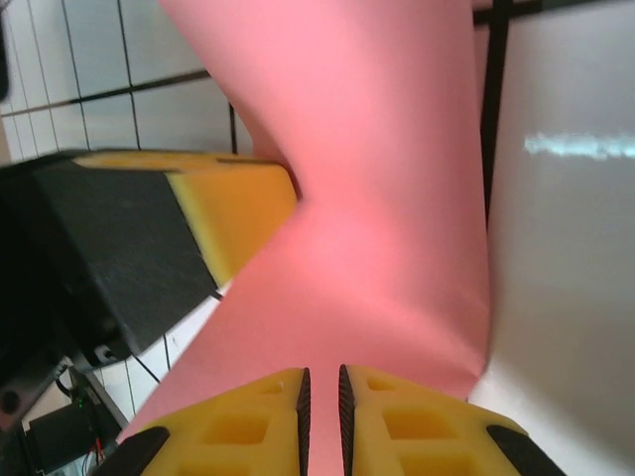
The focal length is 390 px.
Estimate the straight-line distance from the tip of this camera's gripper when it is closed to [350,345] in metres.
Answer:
0.038

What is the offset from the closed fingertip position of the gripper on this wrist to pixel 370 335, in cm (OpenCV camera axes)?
(1.5, -0.5, 3.0)

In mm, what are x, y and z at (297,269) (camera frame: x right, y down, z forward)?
(-7, 10, 141)

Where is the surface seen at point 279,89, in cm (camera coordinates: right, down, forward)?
(-1.2, -4.8, 12.2)

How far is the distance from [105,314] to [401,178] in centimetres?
9.3

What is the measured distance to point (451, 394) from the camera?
104 millimetres

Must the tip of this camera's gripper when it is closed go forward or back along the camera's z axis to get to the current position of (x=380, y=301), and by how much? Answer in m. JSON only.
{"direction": "forward", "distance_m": 0.024}

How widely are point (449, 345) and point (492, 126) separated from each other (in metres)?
0.055

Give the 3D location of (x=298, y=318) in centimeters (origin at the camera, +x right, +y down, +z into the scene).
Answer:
(-0.7, 2.9, 14.7)

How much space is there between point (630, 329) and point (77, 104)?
34.5 centimetres

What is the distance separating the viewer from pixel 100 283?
0.354ft

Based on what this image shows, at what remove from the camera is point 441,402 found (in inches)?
2.78

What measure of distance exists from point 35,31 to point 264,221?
35.6cm

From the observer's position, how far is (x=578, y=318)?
0.079 m

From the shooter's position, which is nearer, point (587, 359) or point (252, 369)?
point (587, 359)

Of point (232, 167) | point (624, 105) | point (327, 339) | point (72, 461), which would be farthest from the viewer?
point (72, 461)

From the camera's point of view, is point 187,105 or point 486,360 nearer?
point 486,360

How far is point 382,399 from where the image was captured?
0.236 ft

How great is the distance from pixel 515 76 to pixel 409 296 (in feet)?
0.192

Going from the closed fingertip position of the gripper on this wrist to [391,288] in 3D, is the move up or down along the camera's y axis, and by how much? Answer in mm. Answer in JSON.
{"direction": "up", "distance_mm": 21}

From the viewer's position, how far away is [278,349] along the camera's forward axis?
6.23 inches

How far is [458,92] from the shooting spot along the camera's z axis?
83 millimetres

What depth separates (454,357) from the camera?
0.102 metres

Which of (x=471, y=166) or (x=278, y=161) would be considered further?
(x=278, y=161)

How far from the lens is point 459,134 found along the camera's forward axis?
0.085 meters

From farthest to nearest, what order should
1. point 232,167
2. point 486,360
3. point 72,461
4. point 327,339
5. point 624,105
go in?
point 72,461, point 327,339, point 232,167, point 486,360, point 624,105

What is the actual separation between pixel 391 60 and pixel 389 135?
0.69 inches
